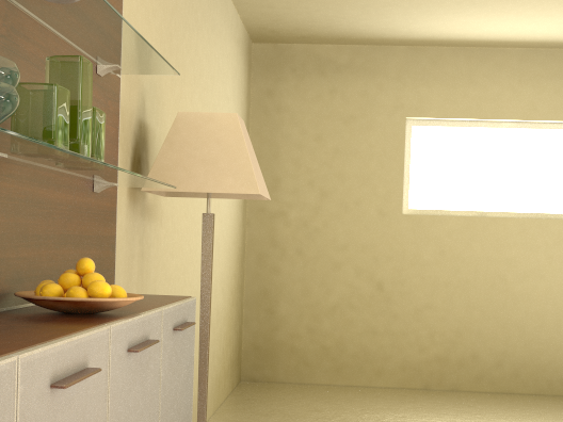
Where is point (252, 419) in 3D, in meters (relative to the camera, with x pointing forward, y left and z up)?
(6.55, 0.21, -1.46)

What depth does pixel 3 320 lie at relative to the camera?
2.20 meters

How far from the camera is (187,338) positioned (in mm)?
3253

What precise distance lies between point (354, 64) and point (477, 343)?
2.66m

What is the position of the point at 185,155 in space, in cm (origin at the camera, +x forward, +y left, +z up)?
(397, 40, 23)

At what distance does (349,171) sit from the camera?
8347 mm

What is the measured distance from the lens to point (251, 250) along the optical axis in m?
8.38

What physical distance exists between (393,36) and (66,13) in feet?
18.8

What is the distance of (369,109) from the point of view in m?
8.35

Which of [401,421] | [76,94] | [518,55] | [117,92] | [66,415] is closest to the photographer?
[66,415]

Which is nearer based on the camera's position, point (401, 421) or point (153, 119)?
point (153, 119)

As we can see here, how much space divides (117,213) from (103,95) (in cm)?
58

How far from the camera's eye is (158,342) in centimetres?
262

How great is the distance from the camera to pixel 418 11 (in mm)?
7131

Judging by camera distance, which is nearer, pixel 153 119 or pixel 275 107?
pixel 153 119

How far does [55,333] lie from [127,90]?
6.90 feet

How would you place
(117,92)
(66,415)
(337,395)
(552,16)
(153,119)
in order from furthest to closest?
1. (337,395)
2. (552,16)
3. (153,119)
4. (117,92)
5. (66,415)

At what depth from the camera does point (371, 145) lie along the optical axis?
27.3 feet

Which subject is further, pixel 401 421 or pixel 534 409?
pixel 534 409

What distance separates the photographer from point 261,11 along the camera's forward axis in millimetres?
7293

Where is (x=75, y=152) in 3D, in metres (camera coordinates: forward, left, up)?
(2.19, 0.48, 0.13)

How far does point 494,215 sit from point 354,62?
182cm

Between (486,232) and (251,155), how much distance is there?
4620 mm
